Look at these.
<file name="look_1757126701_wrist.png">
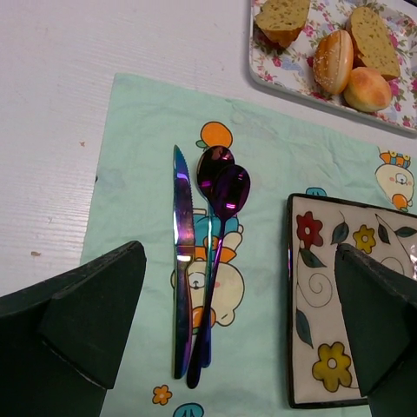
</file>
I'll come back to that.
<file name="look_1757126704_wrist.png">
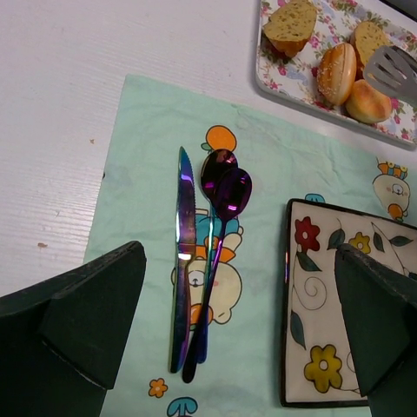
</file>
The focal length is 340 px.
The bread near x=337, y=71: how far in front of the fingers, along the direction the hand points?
321 mm
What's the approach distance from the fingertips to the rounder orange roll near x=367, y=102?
313 mm
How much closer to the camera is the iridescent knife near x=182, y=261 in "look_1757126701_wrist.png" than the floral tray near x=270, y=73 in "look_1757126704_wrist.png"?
112 mm
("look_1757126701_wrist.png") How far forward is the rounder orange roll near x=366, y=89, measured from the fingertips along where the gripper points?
312 mm
